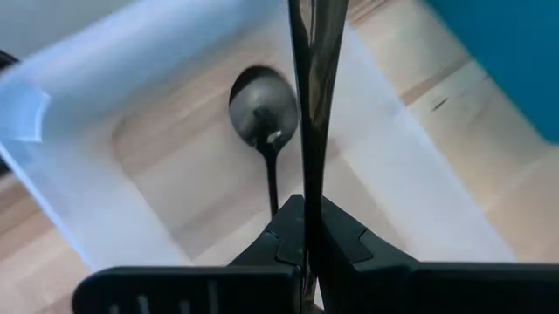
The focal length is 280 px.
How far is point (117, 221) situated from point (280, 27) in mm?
145

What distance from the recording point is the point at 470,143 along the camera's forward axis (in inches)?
7.47

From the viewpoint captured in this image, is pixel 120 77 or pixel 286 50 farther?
pixel 286 50

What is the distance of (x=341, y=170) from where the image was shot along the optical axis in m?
0.174

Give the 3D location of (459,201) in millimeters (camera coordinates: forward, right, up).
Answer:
(185, 117, -27)

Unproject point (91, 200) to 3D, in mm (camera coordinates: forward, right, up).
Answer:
(147, -99, -21)

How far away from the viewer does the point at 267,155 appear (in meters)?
0.163

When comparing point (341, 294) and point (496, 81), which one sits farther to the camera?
point (496, 81)

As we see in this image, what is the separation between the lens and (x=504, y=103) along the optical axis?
19.6 cm

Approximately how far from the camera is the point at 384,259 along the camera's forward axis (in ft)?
0.195

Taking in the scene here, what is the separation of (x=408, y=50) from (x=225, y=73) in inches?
4.83

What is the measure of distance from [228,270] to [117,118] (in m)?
0.148

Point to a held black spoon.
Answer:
(307, 87)

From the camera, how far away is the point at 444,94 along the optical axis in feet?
0.625

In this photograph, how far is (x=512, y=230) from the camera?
0.188 m

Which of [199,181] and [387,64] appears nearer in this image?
[199,181]

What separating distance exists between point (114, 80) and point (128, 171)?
4.8 cm

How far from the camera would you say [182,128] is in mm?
160
